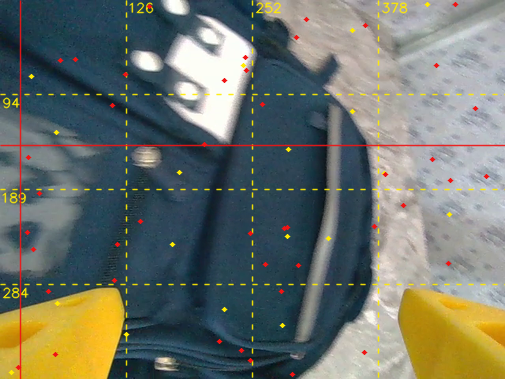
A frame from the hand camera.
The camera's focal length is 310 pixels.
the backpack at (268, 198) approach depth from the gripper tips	15.9 cm
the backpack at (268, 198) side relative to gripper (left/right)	Right
